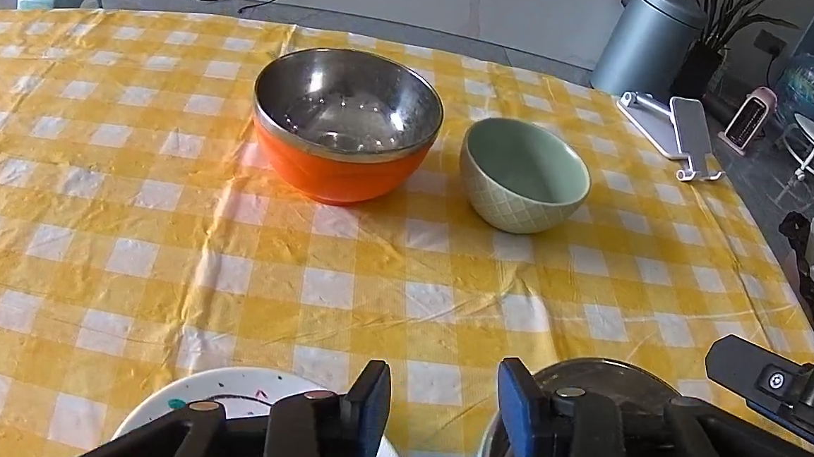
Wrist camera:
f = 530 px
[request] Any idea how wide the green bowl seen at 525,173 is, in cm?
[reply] about 9.1 cm
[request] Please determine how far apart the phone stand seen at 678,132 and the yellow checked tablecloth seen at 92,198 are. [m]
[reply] about 0.532 m
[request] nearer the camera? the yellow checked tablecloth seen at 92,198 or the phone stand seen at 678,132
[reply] the yellow checked tablecloth
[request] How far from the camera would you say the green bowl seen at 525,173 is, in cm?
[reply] about 39.6 cm
